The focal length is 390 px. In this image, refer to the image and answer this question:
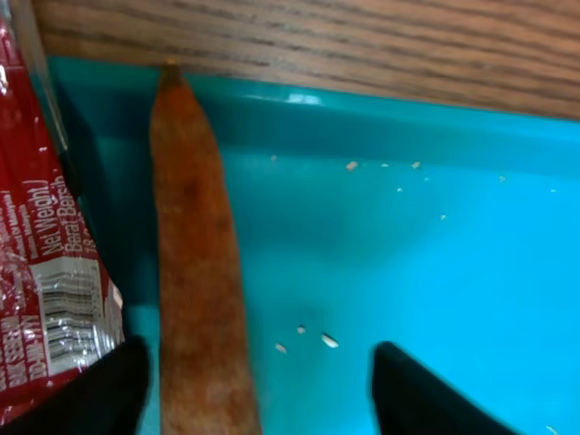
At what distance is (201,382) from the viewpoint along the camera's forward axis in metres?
0.091

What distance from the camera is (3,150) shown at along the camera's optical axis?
0.076 metres

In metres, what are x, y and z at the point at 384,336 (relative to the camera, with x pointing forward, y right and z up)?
(0.132, 0.031, -0.039)

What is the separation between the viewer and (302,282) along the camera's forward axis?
0.395 feet

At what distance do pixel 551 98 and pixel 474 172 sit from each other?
3.5 centimetres

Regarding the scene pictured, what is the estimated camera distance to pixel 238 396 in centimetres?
9.7

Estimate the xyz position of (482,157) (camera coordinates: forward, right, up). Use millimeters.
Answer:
(122, 58, 18)

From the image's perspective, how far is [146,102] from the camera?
0.090m

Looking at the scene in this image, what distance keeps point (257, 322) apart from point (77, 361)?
0.051m

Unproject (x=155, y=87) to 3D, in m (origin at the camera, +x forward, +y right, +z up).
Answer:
(0.088, -0.031, 0.030)

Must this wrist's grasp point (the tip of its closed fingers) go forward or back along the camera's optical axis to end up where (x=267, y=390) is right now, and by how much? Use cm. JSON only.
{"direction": "forward", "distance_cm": 3.1}

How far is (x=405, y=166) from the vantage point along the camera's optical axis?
0.120m

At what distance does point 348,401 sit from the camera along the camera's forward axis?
5.30 inches

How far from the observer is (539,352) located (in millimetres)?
150

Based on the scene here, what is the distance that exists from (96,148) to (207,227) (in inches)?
1.43

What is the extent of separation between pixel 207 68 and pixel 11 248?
0.214 ft

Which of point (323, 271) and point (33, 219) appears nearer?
point (33, 219)

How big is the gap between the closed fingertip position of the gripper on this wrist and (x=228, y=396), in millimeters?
13

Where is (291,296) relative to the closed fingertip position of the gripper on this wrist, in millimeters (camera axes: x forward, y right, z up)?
(26, 8, 10)

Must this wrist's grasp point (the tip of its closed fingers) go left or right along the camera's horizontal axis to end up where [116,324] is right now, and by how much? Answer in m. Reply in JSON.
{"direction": "left", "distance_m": 0.039}

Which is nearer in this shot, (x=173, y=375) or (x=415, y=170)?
(x=173, y=375)

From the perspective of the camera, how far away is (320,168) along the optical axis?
114mm

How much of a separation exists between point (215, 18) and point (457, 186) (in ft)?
0.284

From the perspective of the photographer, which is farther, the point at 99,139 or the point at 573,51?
the point at 573,51
